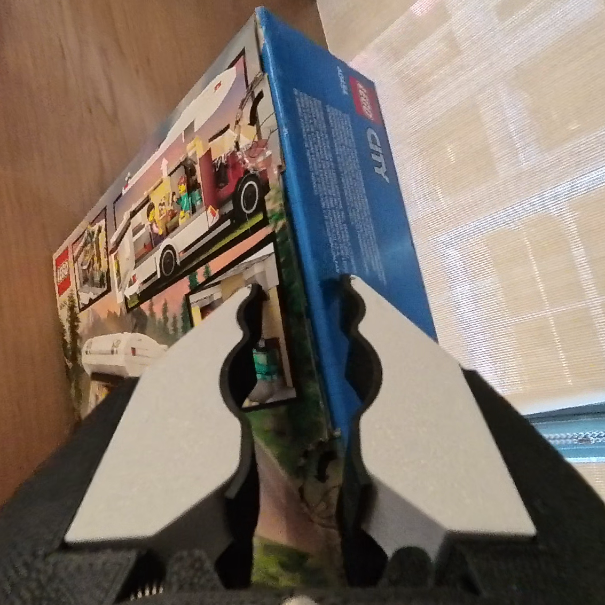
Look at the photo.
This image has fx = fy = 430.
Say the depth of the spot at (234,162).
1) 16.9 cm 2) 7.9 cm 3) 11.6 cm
1
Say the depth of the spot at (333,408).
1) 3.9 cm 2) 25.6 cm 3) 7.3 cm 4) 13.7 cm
4
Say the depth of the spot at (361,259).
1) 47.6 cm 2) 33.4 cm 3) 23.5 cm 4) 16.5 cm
4
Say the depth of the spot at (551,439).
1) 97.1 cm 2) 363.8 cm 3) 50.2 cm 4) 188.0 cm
3
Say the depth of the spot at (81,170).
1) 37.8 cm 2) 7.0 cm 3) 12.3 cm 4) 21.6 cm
1
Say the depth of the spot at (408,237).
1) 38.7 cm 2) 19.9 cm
2
